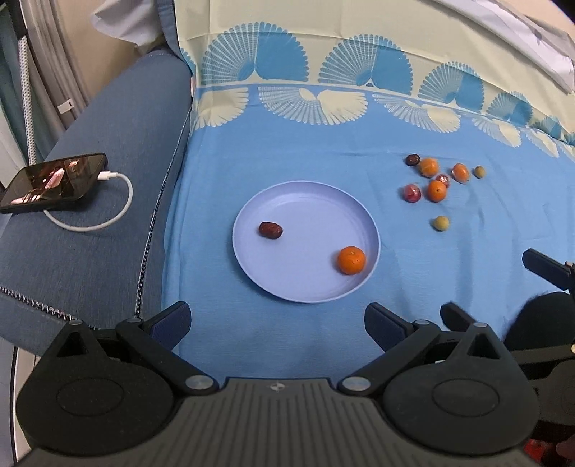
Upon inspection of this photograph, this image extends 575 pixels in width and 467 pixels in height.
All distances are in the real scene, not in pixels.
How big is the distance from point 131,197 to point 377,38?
2.198ft

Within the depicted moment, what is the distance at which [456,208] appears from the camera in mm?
408

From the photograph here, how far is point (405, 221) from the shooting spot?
39.3 cm

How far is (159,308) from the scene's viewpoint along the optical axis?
29.3 cm

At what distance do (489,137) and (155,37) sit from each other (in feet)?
3.14

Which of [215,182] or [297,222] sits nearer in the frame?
[297,222]

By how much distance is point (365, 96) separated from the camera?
0.60 metres

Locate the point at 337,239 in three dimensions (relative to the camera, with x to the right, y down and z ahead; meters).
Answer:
(0.080, -0.002, 0.369)

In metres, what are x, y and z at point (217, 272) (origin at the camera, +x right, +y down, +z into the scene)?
(-0.081, 0.042, 0.341)

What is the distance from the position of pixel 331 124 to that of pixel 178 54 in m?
0.41

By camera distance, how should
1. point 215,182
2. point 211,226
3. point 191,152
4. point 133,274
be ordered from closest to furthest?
point 133,274 → point 211,226 → point 215,182 → point 191,152

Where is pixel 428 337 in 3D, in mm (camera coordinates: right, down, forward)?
(53, 34, 79)

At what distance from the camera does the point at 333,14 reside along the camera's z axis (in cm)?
45.7

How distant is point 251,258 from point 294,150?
0.822 feet

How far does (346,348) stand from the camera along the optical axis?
288 mm

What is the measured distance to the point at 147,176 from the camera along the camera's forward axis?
336mm

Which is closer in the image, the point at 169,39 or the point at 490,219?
the point at 490,219

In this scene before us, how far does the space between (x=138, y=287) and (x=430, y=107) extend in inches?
31.81

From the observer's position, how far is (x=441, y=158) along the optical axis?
48.6cm

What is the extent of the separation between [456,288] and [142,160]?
479mm

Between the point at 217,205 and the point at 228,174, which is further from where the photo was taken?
the point at 228,174

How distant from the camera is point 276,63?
546 millimetres

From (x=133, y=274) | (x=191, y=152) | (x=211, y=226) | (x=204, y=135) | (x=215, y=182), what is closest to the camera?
(x=133, y=274)
